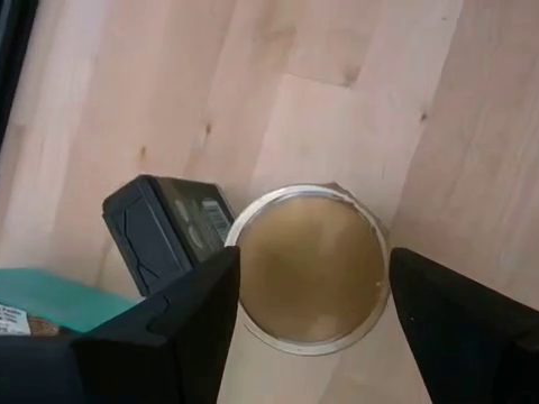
From the camera's view, the hand is located, with respect to the dark tin seen at (163, 229), on the right.
For the tan round cylinder seen at (311, 269) to get to the dark tin seen at (163, 229), it must be dragged across the image to the left.
